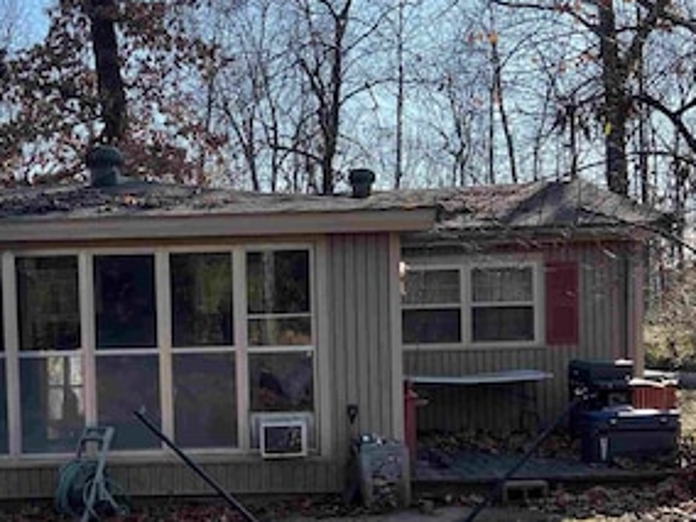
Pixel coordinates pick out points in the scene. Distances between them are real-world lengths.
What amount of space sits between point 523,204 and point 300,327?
660 cm

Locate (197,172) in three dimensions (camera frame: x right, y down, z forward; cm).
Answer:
(-315, -184, 2274)

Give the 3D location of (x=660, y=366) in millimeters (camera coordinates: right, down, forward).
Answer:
(6576, 2284, 24179)

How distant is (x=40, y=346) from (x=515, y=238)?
6.71m

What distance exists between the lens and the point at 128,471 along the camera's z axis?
970 centimetres

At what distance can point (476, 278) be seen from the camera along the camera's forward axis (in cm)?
1462

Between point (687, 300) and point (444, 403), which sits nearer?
point (444, 403)

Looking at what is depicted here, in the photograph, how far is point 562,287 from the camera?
1456 cm

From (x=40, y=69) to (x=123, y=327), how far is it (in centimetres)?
1184

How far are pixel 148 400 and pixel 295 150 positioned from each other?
74.3 feet

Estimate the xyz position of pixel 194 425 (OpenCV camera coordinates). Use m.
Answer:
(-1.41, 1.51, 9.90)

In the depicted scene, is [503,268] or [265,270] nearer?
[265,270]

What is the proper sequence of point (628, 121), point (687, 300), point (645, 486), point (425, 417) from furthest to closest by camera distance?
point (687, 300), point (425, 417), point (645, 486), point (628, 121)

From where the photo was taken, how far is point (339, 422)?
10.0m

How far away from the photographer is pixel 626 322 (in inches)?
577

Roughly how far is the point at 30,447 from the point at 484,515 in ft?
13.5

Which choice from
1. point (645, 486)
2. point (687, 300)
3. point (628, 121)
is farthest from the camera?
point (687, 300)

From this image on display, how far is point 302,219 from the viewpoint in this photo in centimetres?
968

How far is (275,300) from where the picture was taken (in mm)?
10020

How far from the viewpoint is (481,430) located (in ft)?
46.2

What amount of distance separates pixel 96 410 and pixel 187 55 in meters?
12.3

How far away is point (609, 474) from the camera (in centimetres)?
1077

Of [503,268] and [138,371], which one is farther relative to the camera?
[503,268]
